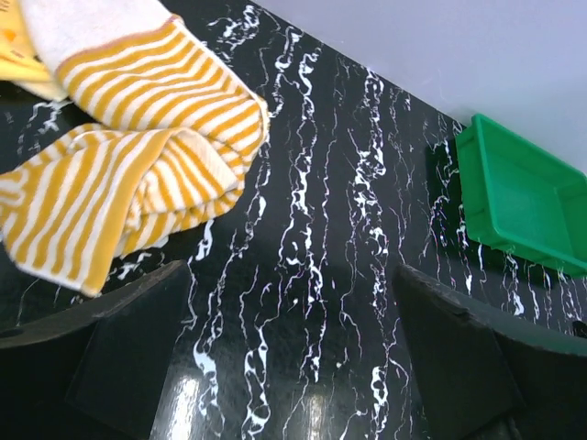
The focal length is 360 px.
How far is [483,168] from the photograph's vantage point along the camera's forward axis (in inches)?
23.69

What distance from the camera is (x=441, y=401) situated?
10.2cm

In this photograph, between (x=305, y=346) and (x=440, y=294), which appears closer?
(x=440, y=294)

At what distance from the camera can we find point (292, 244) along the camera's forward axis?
0.442 meters

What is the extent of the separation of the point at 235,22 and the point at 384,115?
283mm

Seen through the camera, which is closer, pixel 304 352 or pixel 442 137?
pixel 304 352

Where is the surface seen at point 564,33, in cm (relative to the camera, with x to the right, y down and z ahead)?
(41.1, -29.0, 54.0)

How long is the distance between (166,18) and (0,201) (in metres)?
0.260

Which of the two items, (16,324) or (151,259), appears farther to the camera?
(151,259)

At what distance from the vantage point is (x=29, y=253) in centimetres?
28.8

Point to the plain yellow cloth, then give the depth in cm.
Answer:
(16,62), 33.8 cm

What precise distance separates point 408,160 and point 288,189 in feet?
0.829

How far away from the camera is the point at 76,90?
0.340 m

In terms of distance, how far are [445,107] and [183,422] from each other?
68.7 centimetres

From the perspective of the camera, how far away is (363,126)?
0.581 meters

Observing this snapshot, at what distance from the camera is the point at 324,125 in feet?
1.769

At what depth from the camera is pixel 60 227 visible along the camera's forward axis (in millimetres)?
289

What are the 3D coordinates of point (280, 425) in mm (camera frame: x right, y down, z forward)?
(-15, 208, 364)
